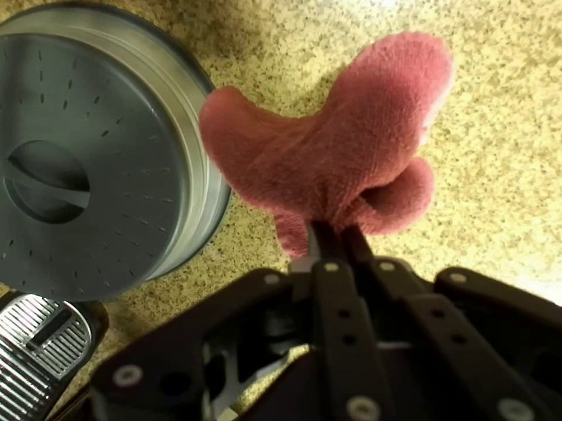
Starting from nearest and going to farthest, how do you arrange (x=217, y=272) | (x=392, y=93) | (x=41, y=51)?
(x=392, y=93) < (x=41, y=51) < (x=217, y=272)

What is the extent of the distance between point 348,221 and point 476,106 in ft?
0.867

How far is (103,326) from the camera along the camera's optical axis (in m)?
0.416

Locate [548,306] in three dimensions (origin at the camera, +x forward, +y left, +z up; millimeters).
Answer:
(112, -68, -24)

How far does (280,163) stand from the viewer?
16.1cm

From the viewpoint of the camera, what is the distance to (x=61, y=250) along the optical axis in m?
0.334

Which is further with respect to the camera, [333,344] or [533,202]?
[533,202]

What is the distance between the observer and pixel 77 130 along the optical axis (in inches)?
11.82

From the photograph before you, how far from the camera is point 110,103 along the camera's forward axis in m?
0.293

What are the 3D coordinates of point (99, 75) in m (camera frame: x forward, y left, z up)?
(0.287, 0.124, 0.092)

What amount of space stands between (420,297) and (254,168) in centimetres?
8.1

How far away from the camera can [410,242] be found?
412 mm

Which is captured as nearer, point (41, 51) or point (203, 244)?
point (41, 51)

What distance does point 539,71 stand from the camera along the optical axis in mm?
357

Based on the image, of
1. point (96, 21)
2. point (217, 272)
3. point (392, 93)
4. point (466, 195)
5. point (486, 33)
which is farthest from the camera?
point (217, 272)

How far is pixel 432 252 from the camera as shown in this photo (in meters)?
0.415

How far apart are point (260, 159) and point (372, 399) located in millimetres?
108

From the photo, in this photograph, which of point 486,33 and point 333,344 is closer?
point 333,344

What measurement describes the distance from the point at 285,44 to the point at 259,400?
32.4 cm

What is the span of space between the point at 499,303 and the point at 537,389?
0.032m

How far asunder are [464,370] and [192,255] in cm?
35.8

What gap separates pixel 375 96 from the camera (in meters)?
0.154

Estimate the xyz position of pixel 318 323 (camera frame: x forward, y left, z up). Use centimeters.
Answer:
(9.8, -0.8, -2.6)
